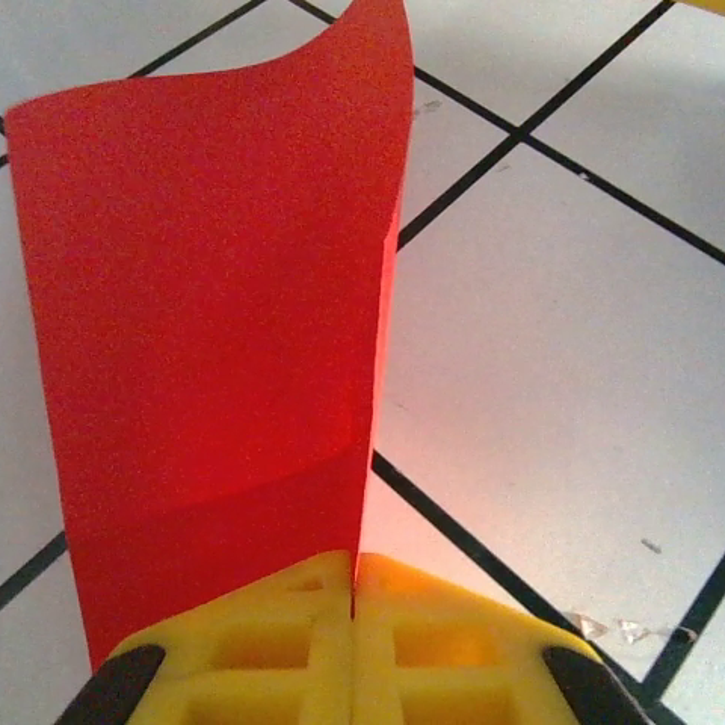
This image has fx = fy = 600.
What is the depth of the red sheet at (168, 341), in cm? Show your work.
True size ≈ 8.0 cm
Edges: (41, 361), (386, 308)
Size in the image = √((386 − 41)² + (361 − 308)²) = 349 px
Depth = focal length × true size / size in the image = 600 × 8.0 / 349 = 13.8 cm
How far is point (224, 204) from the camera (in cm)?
14.8
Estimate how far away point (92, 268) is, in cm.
14.2
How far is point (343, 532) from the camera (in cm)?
12.2
